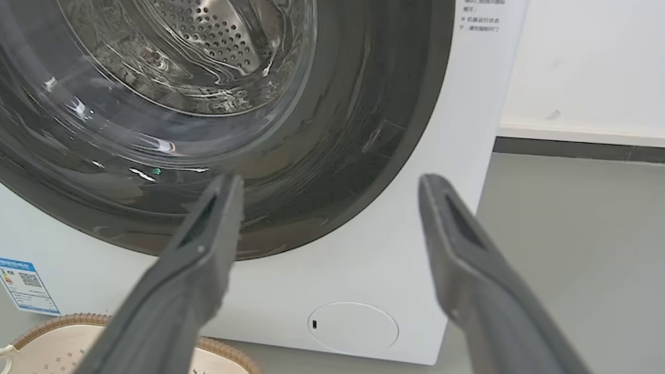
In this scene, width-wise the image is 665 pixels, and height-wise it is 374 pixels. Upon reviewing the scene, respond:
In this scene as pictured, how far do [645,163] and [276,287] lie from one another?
37.41 inches

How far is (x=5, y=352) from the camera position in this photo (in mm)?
473

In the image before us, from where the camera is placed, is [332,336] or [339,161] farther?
[332,336]

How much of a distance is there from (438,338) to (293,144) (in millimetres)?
333

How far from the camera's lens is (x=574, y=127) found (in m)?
1.02

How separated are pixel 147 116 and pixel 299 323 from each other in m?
0.32

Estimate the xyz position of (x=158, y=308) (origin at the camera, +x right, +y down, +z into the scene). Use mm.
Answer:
(-31, 21, 80)

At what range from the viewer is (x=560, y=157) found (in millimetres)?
1075

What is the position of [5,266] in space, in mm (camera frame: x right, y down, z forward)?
(-450, 109, 606)

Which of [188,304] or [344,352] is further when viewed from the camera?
[344,352]

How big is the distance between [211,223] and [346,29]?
0.27m

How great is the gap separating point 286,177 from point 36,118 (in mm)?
256

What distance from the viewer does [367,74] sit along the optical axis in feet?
1.11

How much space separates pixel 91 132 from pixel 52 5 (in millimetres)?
126

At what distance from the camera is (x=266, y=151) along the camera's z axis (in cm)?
41.7

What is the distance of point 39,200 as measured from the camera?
0.47m

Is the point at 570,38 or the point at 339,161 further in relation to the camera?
the point at 570,38

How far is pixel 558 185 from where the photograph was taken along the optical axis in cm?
99.0

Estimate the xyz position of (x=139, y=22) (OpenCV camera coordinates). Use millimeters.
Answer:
(-188, -161, 425)

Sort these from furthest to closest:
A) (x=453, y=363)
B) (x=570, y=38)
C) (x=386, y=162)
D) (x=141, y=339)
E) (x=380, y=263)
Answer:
1. (x=570, y=38)
2. (x=453, y=363)
3. (x=380, y=263)
4. (x=386, y=162)
5. (x=141, y=339)

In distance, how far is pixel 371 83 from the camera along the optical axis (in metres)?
0.34

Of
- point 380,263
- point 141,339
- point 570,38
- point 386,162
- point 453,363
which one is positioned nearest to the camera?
point 141,339

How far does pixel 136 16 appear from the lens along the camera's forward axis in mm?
422
